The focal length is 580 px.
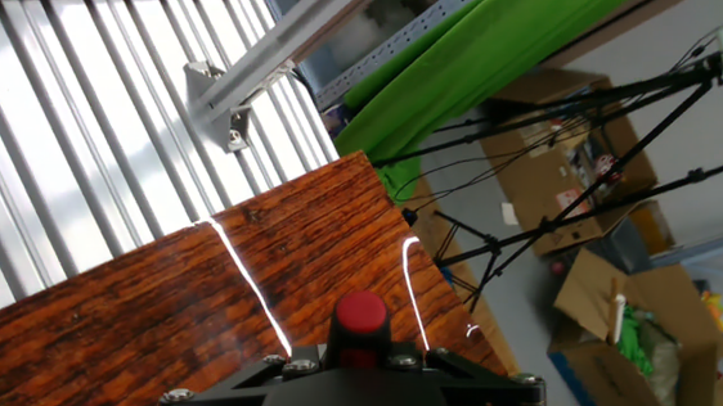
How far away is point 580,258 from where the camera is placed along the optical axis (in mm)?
2442

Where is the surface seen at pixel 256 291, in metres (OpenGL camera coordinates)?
(-0.102, -0.086, -0.567)

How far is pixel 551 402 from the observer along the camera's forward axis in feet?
7.517

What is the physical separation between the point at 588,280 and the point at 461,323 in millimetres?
1831

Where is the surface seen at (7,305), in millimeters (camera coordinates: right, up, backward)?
(-257, -74, -422)

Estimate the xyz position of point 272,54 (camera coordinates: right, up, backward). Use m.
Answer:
(-0.079, 0.132, -0.516)

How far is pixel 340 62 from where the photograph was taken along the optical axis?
1.879 metres

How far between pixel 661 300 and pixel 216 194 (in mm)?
2334

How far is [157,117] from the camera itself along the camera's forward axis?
22.02 inches

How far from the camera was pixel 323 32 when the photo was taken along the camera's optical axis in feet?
1.602

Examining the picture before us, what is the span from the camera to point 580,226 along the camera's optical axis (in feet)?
7.960

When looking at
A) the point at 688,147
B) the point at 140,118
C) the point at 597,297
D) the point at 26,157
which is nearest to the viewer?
the point at 26,157

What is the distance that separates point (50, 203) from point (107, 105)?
109 mm

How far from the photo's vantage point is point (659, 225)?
2836mm

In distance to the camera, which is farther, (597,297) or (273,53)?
(597,297)

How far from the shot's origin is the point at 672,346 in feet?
7.573

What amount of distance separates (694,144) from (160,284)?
286.3 centimetres

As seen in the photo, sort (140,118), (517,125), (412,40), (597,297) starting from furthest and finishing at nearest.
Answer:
(597,297) → (517,125) → (412,40) → (140,118)

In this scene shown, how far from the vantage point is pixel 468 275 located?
2.239 metres

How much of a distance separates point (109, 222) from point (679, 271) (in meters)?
2.399

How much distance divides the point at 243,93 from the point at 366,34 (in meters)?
1.299

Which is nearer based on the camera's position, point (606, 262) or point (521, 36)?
point (521, 36)

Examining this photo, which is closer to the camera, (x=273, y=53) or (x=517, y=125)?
(x=273, y=53)
